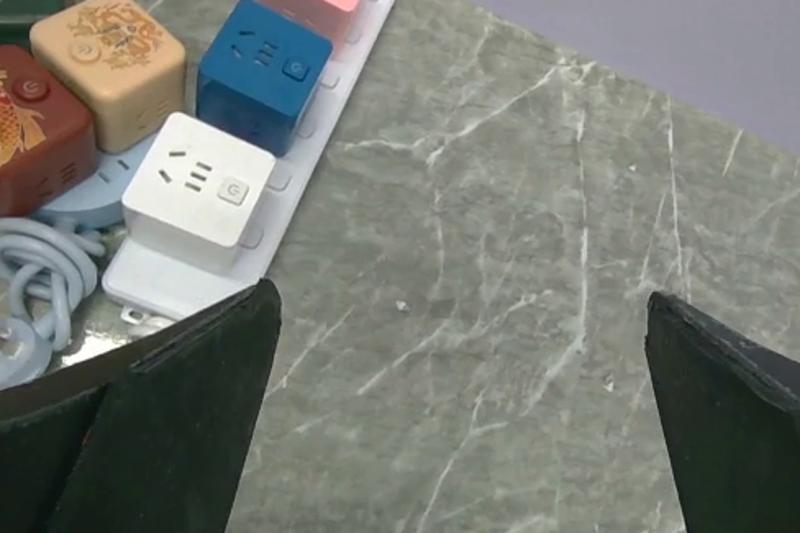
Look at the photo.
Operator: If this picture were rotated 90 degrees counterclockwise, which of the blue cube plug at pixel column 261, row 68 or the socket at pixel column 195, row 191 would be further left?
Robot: The blue cube plug
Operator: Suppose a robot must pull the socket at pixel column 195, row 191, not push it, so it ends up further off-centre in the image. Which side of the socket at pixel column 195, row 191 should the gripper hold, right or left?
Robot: Left
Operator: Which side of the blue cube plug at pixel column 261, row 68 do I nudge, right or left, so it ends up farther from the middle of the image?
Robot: Right
